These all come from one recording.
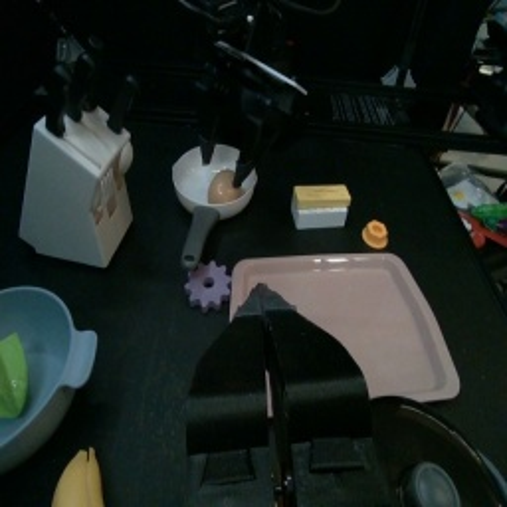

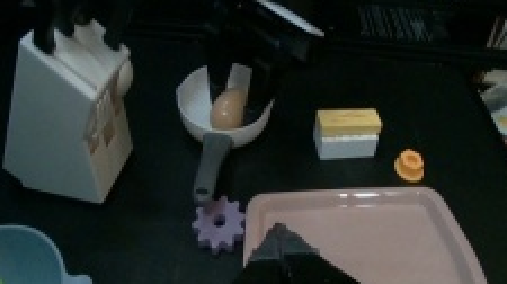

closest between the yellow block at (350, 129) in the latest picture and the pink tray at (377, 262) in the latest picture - The pink tray
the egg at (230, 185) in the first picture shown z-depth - 40.1 centimetres
